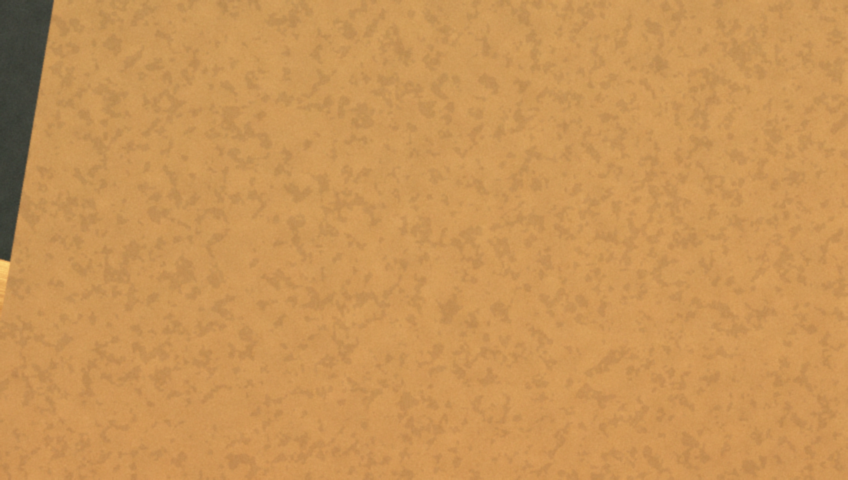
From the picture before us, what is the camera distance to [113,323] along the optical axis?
288 mm

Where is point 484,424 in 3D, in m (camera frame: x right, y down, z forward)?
(0.012, 0.037, 0.301)

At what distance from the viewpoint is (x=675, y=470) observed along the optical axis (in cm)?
30.7

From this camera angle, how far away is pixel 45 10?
2619 mm

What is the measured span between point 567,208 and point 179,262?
7.7cm

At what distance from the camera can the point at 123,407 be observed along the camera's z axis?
0.290 meters

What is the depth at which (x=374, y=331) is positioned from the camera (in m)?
0.295

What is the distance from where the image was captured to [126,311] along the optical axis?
11.33 inches

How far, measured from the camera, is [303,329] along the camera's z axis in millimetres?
293

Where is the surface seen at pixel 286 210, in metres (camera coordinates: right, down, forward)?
(-0.027, -0.006, 0.289)

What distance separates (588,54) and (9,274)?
0.392 feet

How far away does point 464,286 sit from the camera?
0.296 metres

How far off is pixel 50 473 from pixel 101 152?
6.4cm

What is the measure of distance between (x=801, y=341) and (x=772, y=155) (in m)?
0.039

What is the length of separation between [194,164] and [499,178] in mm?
59

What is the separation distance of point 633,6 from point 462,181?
0.157ft

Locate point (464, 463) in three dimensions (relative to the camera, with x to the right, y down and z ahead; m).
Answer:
(0.008, 0.045, 0.301)

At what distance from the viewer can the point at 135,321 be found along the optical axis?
0.946 ft
